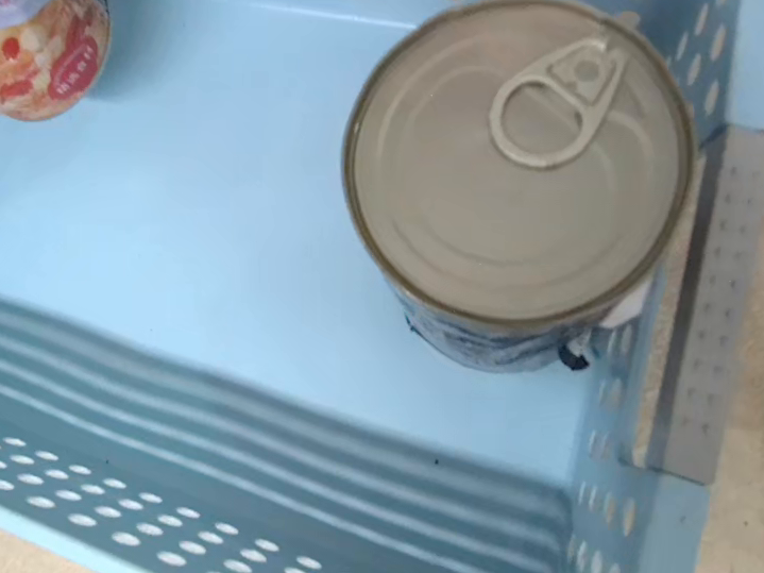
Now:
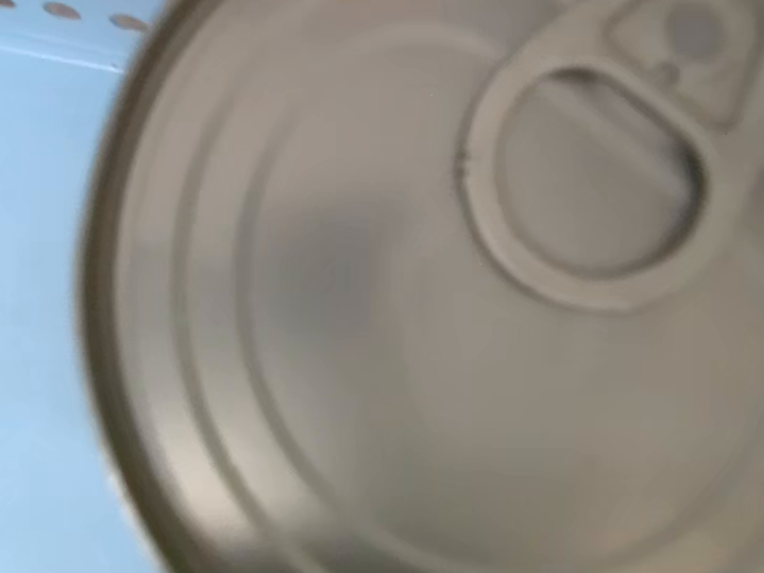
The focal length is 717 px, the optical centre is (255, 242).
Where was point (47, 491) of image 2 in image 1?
[307, 257]
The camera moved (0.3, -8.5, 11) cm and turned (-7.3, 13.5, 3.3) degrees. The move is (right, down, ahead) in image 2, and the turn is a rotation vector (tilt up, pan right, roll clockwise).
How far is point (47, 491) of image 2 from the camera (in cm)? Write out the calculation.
Match in image 1: (307, 257)
Lens distortion: small, but non-square pixels can throw off triangulation
Depth ≈ 16.9 cm
